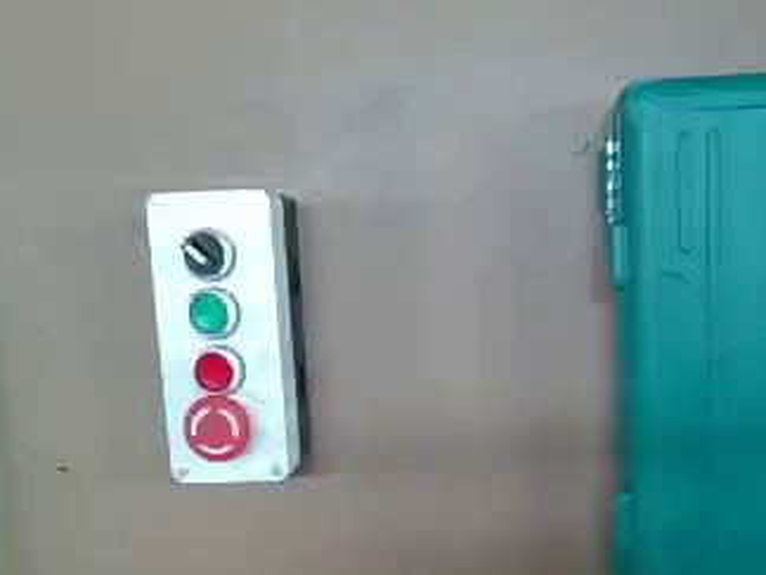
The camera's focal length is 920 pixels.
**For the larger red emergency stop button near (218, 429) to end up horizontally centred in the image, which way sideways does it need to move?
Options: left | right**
right

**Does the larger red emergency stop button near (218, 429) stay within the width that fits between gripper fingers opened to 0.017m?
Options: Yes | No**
No

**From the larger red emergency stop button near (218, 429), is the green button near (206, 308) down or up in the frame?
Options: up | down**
up

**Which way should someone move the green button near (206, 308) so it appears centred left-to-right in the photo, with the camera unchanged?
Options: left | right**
right

